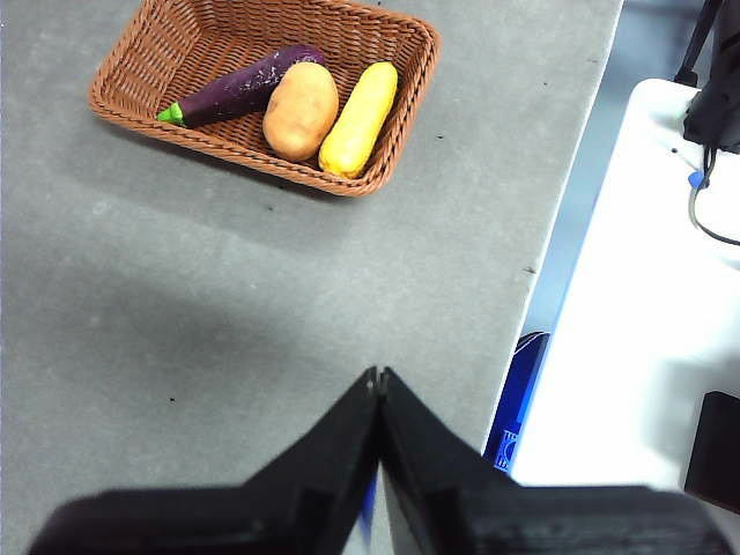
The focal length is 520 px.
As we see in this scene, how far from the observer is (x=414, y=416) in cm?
10.1

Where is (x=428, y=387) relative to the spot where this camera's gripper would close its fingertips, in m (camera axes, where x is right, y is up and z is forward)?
(0.042, -0.065, 0.307)

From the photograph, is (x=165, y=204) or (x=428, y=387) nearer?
(x=428, y=387)

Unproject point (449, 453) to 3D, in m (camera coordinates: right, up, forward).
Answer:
(0.012, -0.029, 0.087)

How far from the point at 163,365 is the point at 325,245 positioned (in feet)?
0.579

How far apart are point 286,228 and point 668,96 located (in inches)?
15.67

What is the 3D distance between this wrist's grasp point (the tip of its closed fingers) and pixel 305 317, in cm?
34.1

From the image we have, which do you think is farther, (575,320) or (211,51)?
(211,51)

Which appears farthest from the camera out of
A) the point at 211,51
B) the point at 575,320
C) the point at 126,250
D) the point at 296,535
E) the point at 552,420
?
the point at 211,51

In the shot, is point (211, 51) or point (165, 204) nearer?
point (165, 204)

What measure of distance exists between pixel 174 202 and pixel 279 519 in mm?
507

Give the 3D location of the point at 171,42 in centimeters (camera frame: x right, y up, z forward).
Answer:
(-21.3, 24.4, 54.4)

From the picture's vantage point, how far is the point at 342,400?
0.110m

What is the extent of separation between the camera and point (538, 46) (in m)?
0.557

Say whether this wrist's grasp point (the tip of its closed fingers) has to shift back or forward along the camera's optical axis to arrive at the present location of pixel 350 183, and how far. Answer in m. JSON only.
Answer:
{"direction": "forward", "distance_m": 0.295}

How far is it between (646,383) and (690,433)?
4.8 cm

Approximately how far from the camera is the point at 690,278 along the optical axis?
46.0 centimetres

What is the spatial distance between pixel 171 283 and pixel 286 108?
191 millimetres

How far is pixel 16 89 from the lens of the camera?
56.9 cm

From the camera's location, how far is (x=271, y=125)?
47.4cm

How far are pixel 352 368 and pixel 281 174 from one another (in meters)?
0.176

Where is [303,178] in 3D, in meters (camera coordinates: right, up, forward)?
(-0.063, 0.083, 0.436)

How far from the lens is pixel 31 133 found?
0.548 metres

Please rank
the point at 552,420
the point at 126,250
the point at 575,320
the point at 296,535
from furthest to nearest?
the point at 126,250
the point at 575,320
the point at 552,420
the point at 296,535

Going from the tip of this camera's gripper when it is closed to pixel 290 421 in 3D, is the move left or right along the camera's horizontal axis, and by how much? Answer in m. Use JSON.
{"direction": "left", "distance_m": 0.073}

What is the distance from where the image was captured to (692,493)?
1.293 ft

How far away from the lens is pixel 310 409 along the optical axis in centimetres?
43.9
